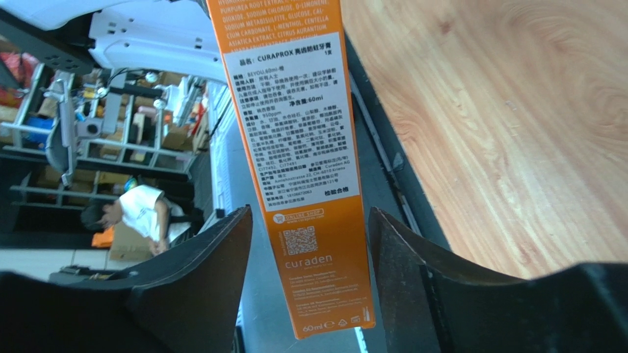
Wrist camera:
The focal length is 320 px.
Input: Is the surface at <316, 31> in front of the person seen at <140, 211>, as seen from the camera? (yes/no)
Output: yes
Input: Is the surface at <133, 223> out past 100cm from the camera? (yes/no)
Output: yes
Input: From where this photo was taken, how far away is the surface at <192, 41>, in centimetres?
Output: 41.6cm
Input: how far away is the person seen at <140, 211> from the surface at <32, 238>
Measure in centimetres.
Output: 150.3cm
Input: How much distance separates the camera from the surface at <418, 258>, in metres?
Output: 0.081m
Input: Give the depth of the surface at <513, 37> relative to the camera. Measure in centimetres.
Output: 29.7cm
